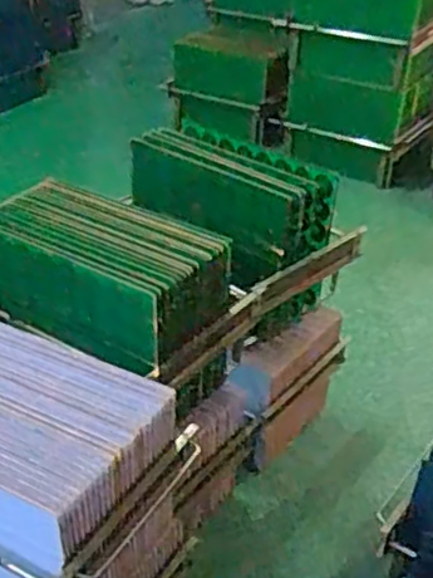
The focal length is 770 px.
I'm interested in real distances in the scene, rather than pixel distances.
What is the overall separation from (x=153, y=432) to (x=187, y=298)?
0.35m

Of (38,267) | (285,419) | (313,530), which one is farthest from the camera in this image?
(285,419)

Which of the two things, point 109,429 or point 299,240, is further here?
point 299,240

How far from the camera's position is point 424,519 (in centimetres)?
168.1

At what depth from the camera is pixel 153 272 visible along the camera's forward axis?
5.188 ft

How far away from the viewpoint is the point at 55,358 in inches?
54.37

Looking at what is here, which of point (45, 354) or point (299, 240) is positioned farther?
point (299, 240)

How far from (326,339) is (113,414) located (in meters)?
0.92

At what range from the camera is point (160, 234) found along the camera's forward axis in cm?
168.5

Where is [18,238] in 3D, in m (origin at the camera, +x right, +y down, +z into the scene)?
(-0.430, -0.109, 1.659)

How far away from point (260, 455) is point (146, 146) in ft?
2.94

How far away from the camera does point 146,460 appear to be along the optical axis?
1.29 metres

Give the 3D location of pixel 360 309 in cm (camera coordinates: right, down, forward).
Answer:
(50.4, 8.0, 279.4)

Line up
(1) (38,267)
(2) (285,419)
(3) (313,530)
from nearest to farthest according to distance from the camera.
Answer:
(1) (38,267) < (3) (313,530) < (2) (285,419)

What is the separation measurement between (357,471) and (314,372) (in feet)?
1.00

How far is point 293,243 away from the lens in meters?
1.98

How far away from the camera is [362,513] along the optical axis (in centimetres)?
196.7

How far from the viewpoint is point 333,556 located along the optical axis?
1867 millimetres

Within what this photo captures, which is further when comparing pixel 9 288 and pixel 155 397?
pixel 9 288

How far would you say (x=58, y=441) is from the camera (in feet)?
4.10

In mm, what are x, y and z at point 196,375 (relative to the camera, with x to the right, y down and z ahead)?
(-45, 190, 1686)

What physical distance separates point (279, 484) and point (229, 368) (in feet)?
1.54

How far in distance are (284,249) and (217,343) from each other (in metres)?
0.38
